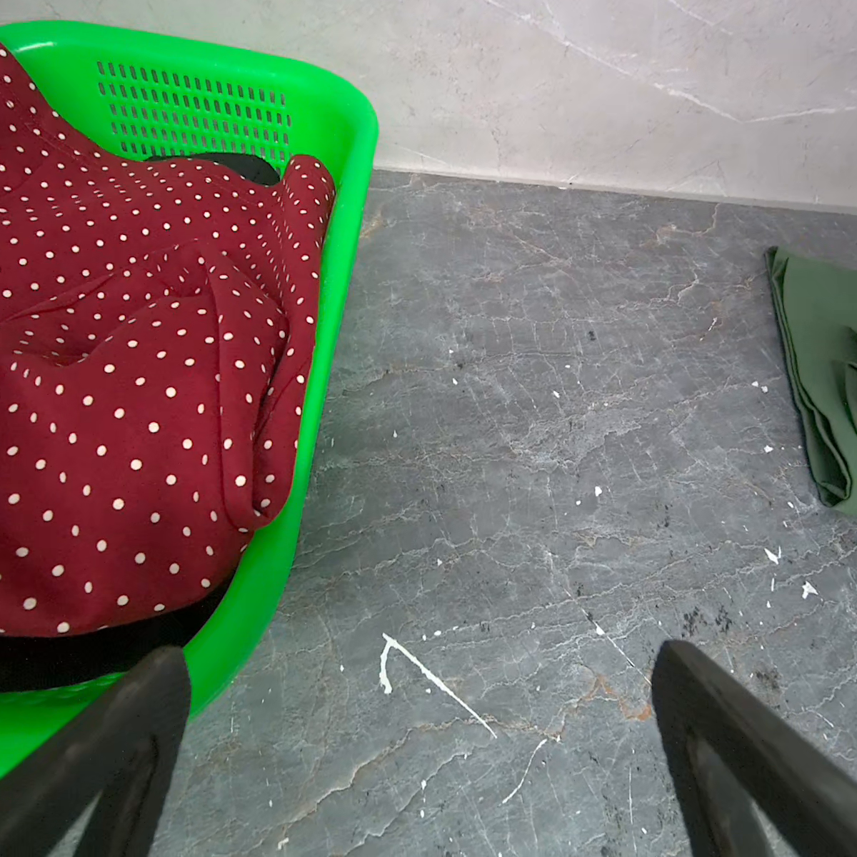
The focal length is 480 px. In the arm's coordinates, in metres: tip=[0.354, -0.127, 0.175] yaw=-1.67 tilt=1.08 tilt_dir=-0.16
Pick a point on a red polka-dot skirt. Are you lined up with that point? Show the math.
Red polka-dot skirt: pixel (25, 316)
Going straight down, the gripper lands at: (380, 731)
Gap right in the image ≈ -0.185 m
Gap up in the image ≈ 0.155 m
Image right, in the arm's axes = (cos(yaw), sin(yaw)) = (cos(-1.67), sin(-1.67)) = (-0.099, -0.995)
Image up, in the arm's axes = (-sin(yaw), cos(yaw)) = (0.995, -0.099)
Move = gap right × image right + gap up × image up = -0.185 × (-0.099, -0.995) + 0.155 × (0.995, -0.099) = (0.173, 0.169) m
Target = tip + move = (0.354, -0.127) + (0.173, 0.169) = (0.527, 0.042) m
Length of the move = √(0.173² + 0.169²) = 0.242 m
Lined up (within 0.02 m)? 0.242 ≥ 0.02, so no
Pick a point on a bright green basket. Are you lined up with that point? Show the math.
Bright green basket: pixel (153, 93)
Going straight down, the gripper lands at: (380, 731)
Gap right in the image ≈ -0.184 m
Gap up in the image ≈ 0.357 m
Image right, in the arm's axes = (cos(yaw), sin(yaw)) = (cos(-1.67), sin(-1.67)) = (-0.099, -0.995)
Image up, in the arm's axes = (-sin(yaw), cos(yaw)) = (0.995, -0.099)
Move = gap right × image right + gap up × image up = -0.184 × (-0.099, -0.995) + 0.357 × (0.995, -0.099) = (0.373, 0.148) m
Target = tip + move = (0.354, -0.127) + (0.373, 0.148) = (0.727, 0.021) m
Length of the move = √(0.373² + 0.148²) = 0.401 m
Lined up (within 0.02 m)? 0.401 ≥ 0.02, so no
